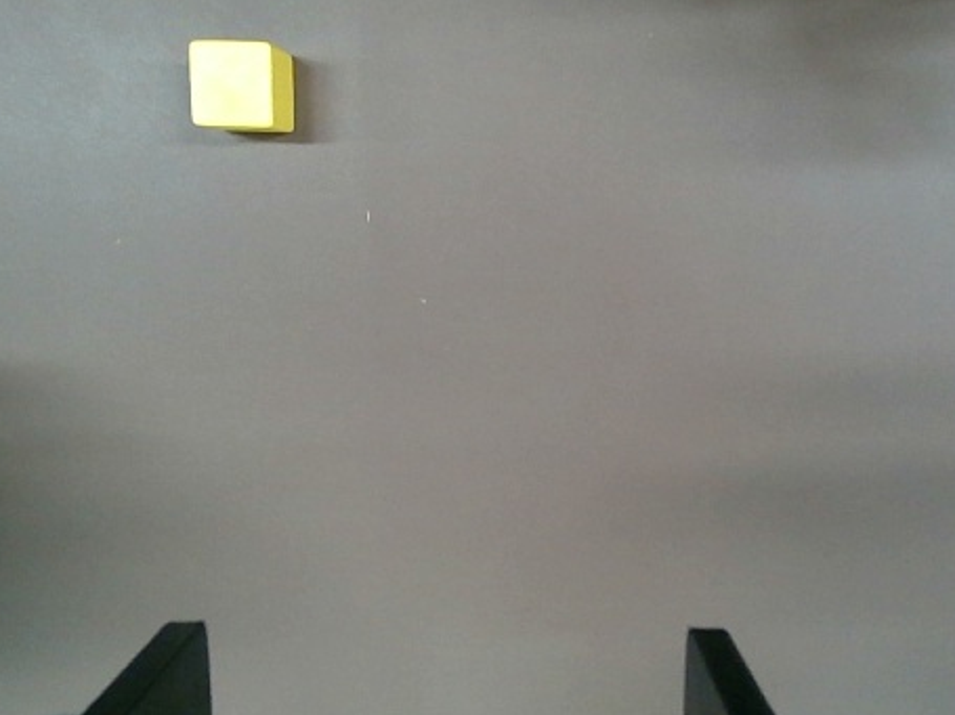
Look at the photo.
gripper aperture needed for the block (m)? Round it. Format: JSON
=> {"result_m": 0.06}
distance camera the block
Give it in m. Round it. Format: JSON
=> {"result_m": 0.49}
